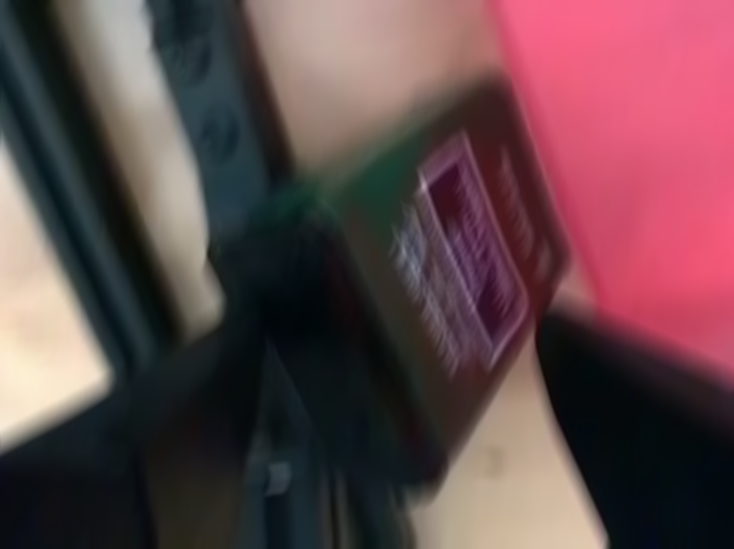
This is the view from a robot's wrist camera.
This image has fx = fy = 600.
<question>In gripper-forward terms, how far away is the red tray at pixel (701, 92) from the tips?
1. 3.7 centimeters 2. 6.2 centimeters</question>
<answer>2.</answer>
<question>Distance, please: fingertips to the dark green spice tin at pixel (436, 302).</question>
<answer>0.9 centimeters</answer>
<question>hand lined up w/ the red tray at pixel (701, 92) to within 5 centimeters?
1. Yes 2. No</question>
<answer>2.</answer>
